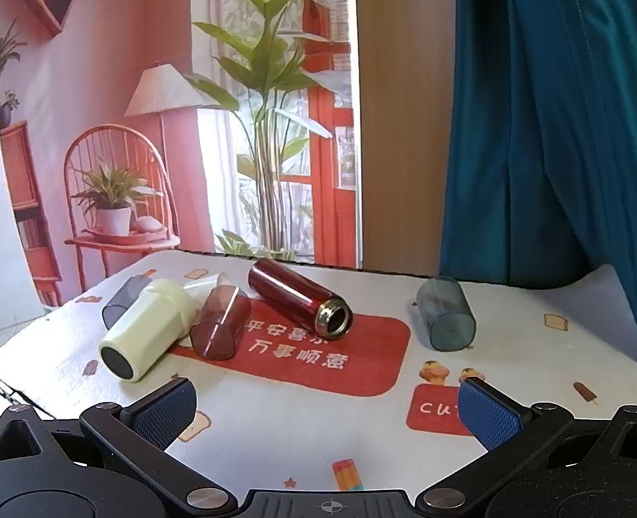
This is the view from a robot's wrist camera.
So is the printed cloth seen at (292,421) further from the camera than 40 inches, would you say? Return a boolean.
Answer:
false
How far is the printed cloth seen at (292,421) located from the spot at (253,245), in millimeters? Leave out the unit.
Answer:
687
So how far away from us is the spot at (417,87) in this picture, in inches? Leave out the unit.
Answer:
27.6
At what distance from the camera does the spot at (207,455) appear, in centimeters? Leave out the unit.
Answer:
36.2
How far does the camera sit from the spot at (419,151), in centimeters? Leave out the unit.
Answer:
75.2
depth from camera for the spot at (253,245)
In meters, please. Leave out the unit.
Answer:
1.045
